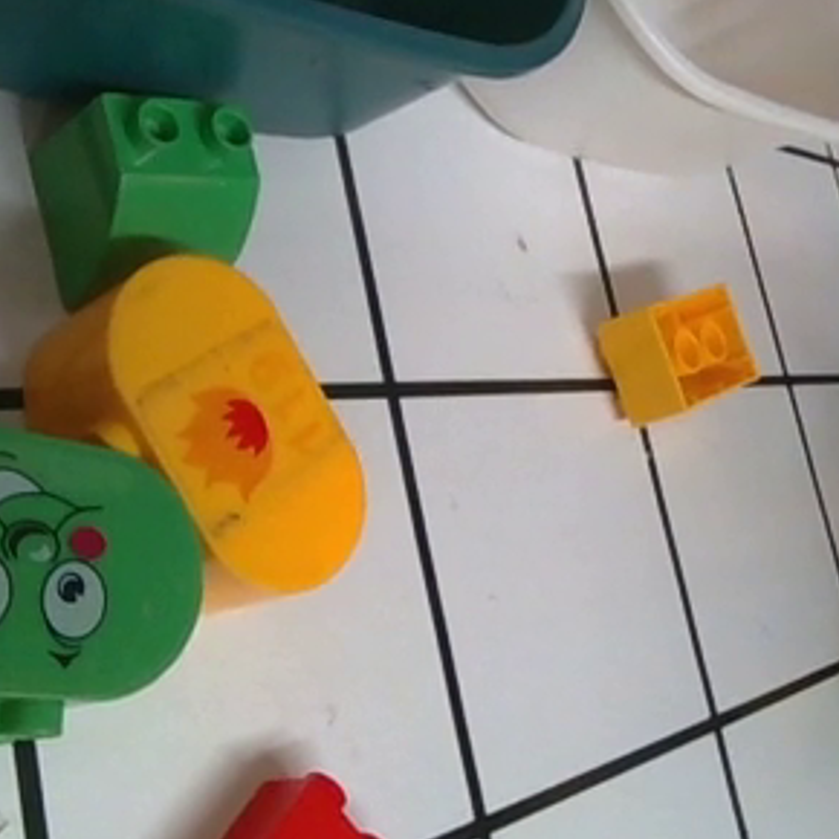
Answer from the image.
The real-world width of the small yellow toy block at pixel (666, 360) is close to 31 mm.
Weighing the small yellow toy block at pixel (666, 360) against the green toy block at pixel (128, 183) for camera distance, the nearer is the green toy block.
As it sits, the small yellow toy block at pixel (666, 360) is 23 mm tall.
